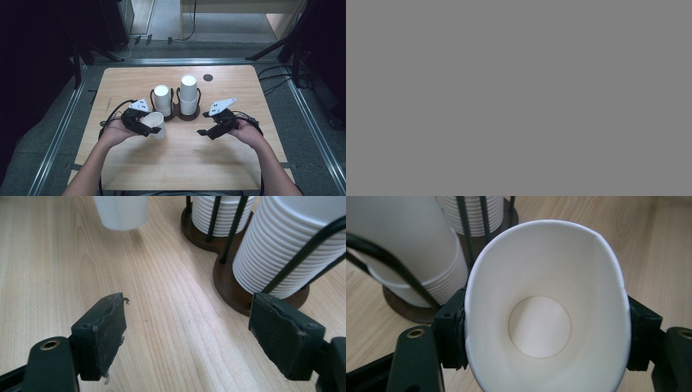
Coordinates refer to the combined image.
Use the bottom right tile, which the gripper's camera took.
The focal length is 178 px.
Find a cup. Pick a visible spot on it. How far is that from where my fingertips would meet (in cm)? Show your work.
Where the fingertips would meet: at (534, 305), depth ~ 11.4 cm
Cup: at (542, 331), depth ~ 14.5 cm
Forward = object depth - fingertip depth = 14.5 - 11.4 = 3.1 cm
Right of the fingertips ~ 0.9 cm
Down from the fingertips ~ 2.3 cm
Straight-line distance = sqrt(forward**2 + right**2 + down**2) = sqrt(3.1**2 + 0.9**2 + 2.3**2) = 4.0 cm
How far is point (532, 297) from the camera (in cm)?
15.3
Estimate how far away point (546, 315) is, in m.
0.147
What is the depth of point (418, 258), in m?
0.123
